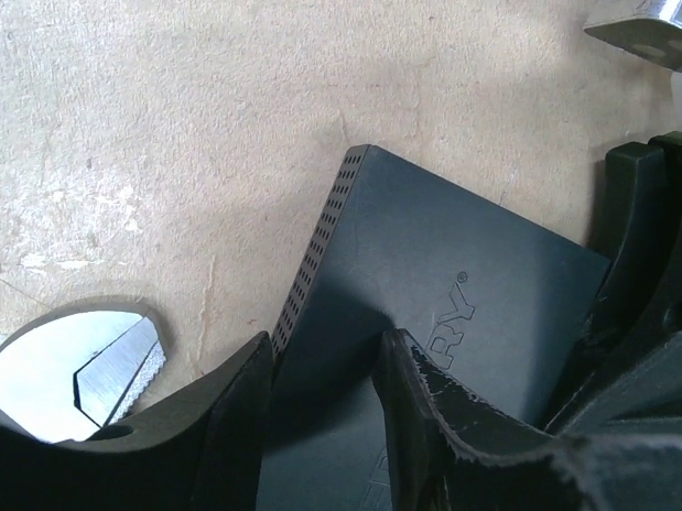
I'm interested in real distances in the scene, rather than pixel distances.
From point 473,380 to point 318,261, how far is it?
68mm

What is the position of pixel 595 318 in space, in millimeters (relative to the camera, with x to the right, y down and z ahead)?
(93, 23, 167)

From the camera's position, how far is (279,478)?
0.147 meters

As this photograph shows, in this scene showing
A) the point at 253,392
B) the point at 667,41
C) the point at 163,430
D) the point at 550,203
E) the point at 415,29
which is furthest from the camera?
the point at 550,203

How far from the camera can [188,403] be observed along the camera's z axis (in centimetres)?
8.8

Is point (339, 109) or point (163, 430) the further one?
point (339, 109)

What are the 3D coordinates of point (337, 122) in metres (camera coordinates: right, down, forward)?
(-0.001, -0.044, 0.157)

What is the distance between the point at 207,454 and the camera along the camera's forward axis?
0.228ft

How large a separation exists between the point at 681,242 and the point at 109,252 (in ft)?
0.559

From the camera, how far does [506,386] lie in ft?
0.528

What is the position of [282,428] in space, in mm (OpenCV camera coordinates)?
(-18, 53, 144)

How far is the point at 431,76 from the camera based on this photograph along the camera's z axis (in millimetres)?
162

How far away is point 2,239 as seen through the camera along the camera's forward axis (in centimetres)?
14.0

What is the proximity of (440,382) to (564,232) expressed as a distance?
0.118m

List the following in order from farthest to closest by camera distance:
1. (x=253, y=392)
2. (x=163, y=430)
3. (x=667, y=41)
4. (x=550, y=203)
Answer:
(x=550, y=203) → (x=667, y=41) → (x=253, y=392) → (x=163, y=430)

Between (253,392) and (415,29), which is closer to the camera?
(253,392)

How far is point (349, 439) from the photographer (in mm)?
150

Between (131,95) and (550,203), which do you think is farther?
(550,203)

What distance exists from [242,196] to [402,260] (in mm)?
55

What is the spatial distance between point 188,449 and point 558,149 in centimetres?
17.0

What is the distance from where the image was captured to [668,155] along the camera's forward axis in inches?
5.96

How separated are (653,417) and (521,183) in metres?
0.092

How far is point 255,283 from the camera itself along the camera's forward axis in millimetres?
160
